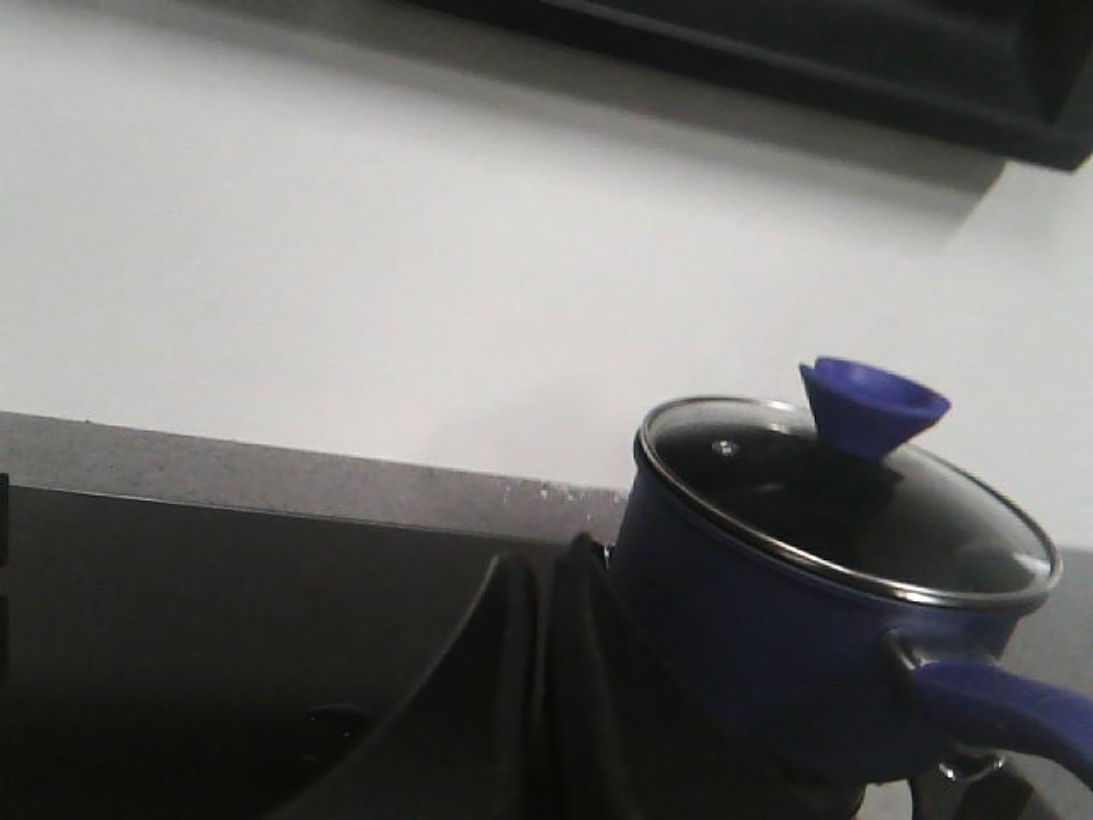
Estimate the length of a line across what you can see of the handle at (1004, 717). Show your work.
Actual size ≈ 2.2 cm
Edges: (993, 749), (1019, 676)
Size in the image = √((1019 − 993)² + (749 − 676)²) = 77 px
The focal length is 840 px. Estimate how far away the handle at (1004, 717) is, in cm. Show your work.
Depth = focal length × actual size / size in the image = 840 × 2.2 / 77 = 24.0 cm
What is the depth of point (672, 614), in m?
0.322
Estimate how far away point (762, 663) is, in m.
0.297
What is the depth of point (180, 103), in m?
0.507
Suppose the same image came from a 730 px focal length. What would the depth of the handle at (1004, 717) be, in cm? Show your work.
Depth = focal length × actual size / size in the image = 730 × 2.2 / 77 = 20.9 cm
